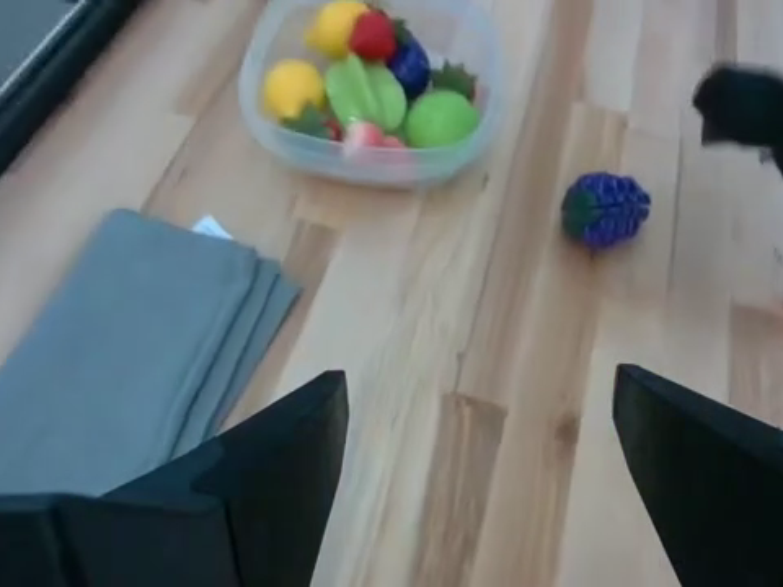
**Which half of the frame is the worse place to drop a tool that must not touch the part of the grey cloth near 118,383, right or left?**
left

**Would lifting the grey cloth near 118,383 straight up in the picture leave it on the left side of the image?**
yes

